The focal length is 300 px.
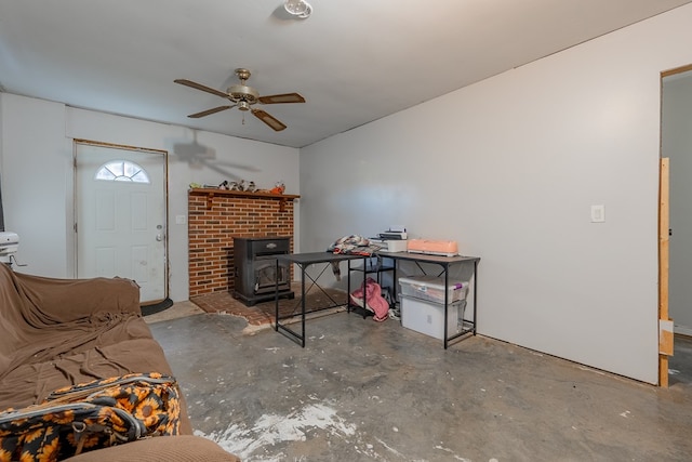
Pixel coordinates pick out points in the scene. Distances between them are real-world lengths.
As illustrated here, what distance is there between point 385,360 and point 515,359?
1.01m

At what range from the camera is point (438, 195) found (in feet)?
10.5

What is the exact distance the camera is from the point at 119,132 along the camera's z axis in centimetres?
371

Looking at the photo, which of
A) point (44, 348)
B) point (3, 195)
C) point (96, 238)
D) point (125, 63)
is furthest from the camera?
point (96, 238)

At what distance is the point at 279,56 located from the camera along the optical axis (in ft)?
7.97

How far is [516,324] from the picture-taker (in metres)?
2.63

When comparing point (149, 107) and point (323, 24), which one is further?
point (149, 107)

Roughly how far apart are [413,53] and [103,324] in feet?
9.60

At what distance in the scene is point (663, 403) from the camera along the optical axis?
1.80 meters

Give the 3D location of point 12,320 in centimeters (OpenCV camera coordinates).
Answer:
(-190, 51, 173)

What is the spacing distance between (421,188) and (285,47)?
192 centimetres

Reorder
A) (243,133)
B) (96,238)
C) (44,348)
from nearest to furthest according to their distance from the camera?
(44,348)
(96,238)
(243,133)

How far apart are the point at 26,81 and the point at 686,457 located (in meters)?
5.31

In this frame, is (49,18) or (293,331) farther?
(293,331)

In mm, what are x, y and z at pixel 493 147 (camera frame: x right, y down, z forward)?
(1341, -756, 2758)

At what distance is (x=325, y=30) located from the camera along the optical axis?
211cm

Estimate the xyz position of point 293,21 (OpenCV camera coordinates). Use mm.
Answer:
(-346, -1386, 2006)

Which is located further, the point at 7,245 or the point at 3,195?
the point at 3,195

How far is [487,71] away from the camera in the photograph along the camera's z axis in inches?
105

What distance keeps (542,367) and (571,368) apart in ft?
0.66

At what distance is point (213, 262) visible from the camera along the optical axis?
4473mm

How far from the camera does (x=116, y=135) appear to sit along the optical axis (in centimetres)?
369

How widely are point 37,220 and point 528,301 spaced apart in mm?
4848
